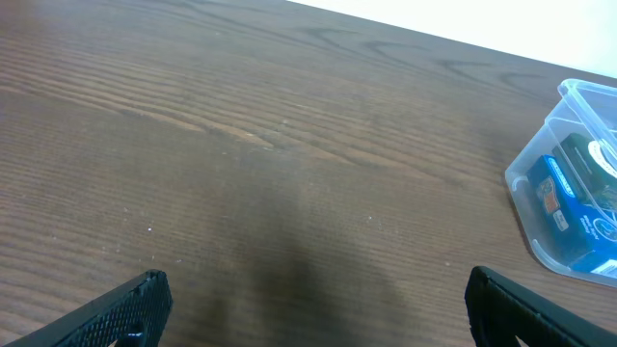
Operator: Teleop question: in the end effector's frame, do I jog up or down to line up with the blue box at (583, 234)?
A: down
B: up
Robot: A: down
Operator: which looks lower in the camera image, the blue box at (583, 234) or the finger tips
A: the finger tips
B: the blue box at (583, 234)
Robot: A: the finger tips
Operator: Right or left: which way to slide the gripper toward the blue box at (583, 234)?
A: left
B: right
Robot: B: right
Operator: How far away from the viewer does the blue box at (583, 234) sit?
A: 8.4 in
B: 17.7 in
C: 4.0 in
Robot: A: 8.4 in
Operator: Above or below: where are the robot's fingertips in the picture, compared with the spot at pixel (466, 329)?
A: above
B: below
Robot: A: above
